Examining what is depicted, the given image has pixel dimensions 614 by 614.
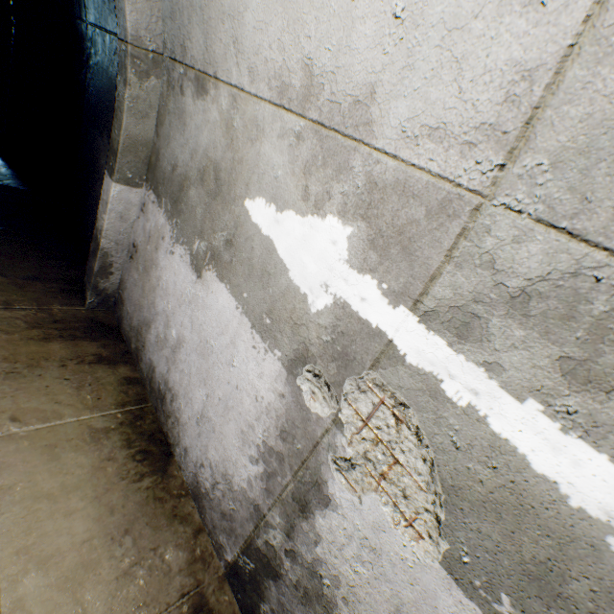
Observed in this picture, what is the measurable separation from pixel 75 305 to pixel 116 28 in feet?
8.48

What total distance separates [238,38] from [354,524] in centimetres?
222

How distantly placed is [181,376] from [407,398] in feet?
5.36

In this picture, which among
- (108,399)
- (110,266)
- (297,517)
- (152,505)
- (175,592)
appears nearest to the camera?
(297,517)

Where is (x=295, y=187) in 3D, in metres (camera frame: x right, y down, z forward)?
(-0.05, -0.53, 1.36)

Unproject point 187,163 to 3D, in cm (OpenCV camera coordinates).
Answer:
(-80, -96, 206)

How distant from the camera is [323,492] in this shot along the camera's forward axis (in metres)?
1.29

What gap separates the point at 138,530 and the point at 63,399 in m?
1.04

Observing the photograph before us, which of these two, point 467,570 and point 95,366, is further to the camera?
point 95,366

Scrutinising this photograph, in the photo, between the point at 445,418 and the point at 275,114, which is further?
the point at 275,114

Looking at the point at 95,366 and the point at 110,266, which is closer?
the point at 95,366

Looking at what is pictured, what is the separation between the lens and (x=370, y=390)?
1135mm

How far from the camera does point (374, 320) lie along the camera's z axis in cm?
112

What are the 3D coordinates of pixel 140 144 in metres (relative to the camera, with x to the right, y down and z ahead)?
(-1.31, -1.28, 2.41)

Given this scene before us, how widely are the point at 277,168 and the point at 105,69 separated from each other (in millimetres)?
3272

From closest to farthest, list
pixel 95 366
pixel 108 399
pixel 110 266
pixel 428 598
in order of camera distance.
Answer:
1. pixel 428 598
2. pixel 108 399
3. pixel 95 366
4. pixel 110 266

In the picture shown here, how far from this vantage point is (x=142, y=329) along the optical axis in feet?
8.49

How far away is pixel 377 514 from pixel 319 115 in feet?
5.00

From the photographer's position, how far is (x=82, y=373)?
2359 millimetres

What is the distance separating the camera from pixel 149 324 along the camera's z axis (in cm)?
250

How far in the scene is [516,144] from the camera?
0.75 meters

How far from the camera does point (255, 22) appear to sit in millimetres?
1364

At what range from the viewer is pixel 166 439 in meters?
2.24
